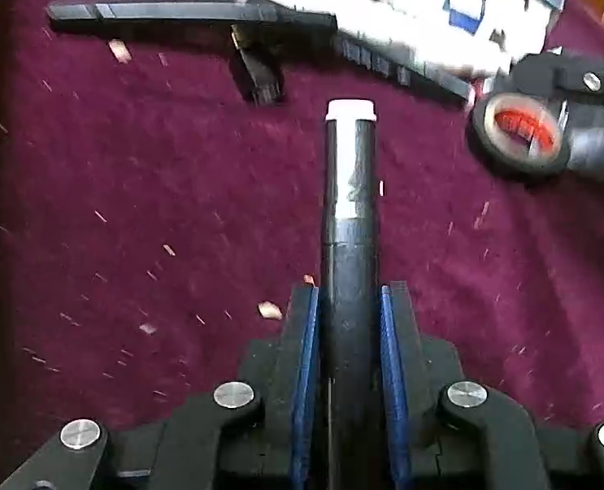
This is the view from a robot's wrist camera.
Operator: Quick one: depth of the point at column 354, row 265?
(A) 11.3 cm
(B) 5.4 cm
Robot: A
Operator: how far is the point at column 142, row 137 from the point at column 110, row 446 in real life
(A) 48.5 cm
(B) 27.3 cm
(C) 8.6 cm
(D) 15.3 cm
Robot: D
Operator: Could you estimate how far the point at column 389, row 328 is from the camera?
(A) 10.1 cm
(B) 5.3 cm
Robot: A
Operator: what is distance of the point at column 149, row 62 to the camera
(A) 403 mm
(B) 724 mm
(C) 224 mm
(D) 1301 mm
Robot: C
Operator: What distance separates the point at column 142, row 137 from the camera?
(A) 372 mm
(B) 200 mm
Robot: B
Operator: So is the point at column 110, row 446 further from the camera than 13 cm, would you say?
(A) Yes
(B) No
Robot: B
